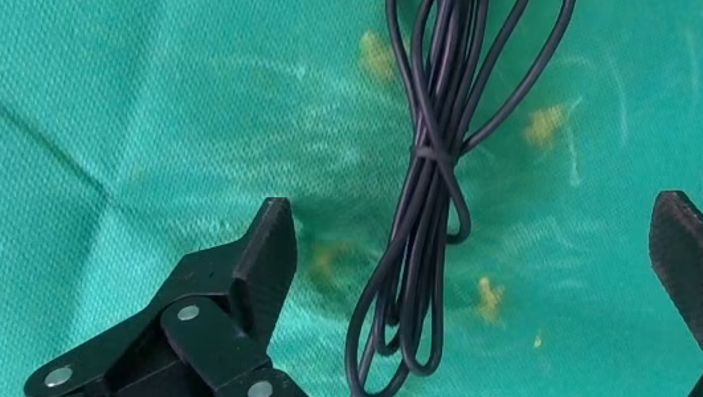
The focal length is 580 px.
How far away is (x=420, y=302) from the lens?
0.160 m

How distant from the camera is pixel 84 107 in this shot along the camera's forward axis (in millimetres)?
149

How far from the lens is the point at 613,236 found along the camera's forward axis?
0.187 m

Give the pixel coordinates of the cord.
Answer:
(441, 148)

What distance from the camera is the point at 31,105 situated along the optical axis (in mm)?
147

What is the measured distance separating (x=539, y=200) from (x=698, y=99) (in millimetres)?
67

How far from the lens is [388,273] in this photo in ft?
0.512

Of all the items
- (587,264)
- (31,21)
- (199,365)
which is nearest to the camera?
(199,365)

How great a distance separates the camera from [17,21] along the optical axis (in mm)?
142

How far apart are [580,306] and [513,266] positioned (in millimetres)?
32

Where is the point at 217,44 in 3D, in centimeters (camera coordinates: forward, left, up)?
(15.0, 3.3, 3.9)

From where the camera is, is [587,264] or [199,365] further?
[587,264]

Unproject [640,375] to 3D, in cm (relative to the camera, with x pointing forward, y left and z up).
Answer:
(20.4, -10.8, -6.6)

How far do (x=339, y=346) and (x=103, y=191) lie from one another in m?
0.077

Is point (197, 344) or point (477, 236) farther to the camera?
point (477, 236)

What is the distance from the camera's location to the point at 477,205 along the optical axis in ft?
0.574

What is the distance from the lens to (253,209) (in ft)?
0.532

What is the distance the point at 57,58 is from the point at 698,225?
0.504 feet
